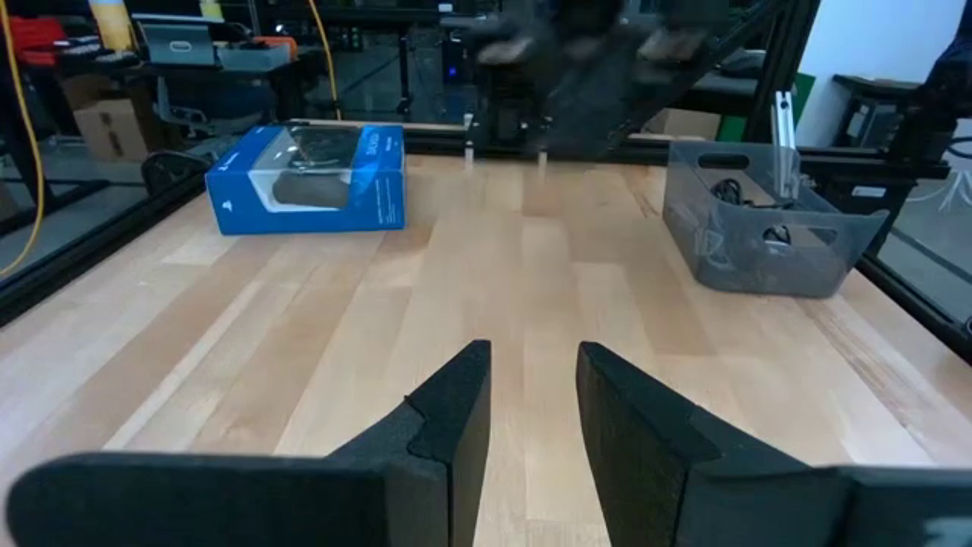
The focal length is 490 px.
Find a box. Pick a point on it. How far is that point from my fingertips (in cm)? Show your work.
Where the fingertips would meet: at (535, 364), depth ≈ 11.0 cm
Box: at (309, 180), depth ≈ 48.8 cm
Forward = object depth − fingertip depth = 48.8 − 11.0 = 37.8 cm
Right of the fingertips ≈ -19.1 cm
Down from the fingertips ≈ -11.7 cm
Total distance = √(forward² + right² + down²) = √(37.8² + (-19.1)² + (-11.7)²) = 43.9 cm
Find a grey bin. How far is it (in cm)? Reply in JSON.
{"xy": [731, 236], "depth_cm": 40.6}
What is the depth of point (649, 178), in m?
0.688
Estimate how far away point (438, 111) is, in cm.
335.9
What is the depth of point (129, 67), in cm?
181.3
